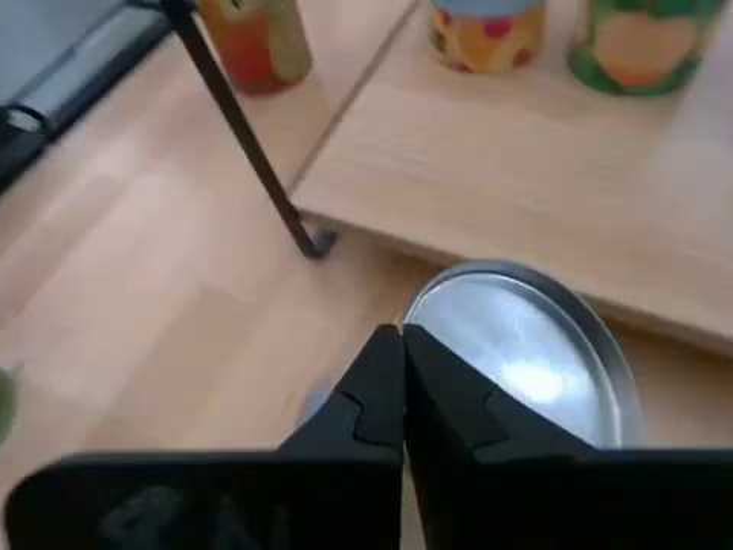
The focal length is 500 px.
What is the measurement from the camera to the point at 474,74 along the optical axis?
0.272m

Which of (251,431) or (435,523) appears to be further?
(251,431)

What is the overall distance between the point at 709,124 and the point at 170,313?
282 mm

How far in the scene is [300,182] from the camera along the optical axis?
0.249 meters

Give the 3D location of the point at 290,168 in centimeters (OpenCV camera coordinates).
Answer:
(-4.8, -6.7, 31.5)

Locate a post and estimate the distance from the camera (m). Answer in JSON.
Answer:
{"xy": [249, 139], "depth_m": 0.205}

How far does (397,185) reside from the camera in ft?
0.778

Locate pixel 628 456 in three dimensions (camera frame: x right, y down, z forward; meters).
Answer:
(0.019, 0.013, 0.037)

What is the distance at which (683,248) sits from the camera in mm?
199

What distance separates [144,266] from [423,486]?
0.252 metres

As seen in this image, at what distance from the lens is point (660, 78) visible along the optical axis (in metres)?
0.236

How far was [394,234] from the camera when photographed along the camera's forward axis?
222 mm

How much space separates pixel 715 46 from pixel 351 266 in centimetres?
22.0

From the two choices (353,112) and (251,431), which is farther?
(353,112)

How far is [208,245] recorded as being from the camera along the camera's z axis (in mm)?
291

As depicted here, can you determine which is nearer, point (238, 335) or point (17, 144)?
point (238, 335)

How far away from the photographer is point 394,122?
260 millimetres

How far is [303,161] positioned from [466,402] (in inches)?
10.48
